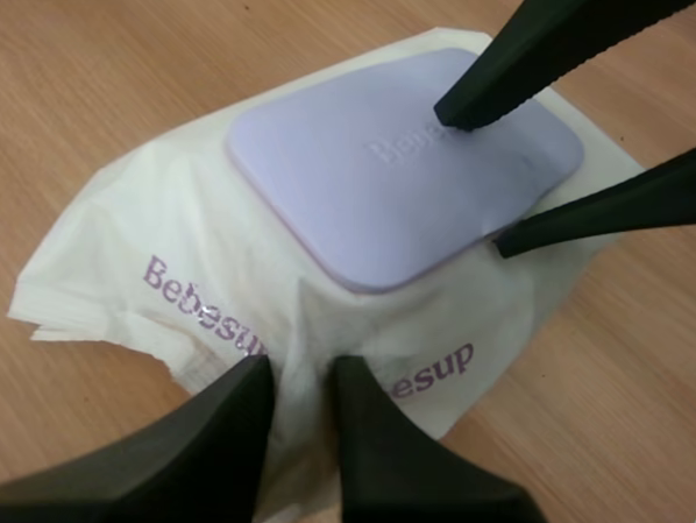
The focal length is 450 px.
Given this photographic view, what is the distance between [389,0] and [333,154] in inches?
9.72

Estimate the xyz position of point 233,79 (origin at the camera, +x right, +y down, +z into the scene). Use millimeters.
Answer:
(-64, -101, 250)

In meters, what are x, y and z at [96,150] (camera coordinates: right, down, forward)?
(-0.117, -0.051, 0.209)

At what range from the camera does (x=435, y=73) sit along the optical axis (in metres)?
0.162

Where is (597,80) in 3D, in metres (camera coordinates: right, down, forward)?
(0.176, -0.127, 0.313)

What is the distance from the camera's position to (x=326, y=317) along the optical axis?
4.87 inches

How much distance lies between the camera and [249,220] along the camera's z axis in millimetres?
126

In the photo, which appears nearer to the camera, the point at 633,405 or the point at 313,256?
the point at 313,256

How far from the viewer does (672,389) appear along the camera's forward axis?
0.633ft

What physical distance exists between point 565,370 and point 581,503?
0.050m

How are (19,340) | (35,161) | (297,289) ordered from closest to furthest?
(297,289), (19,340), (35,161)

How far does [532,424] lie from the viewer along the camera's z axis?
0.572ft

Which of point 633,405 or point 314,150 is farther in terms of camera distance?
point 633,405

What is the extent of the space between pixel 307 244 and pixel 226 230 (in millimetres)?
24

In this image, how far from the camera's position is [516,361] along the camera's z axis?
18.8cm

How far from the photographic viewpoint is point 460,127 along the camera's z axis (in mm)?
140

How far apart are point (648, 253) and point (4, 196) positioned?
1.001 ft

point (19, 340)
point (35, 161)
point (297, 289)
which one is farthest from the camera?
point (35, 161)

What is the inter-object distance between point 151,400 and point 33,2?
0.806ft

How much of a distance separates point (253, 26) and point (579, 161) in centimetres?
21.6

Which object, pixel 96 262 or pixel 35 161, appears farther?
pixel 35 161

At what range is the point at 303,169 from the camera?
130 mm

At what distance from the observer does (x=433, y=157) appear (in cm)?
13.9
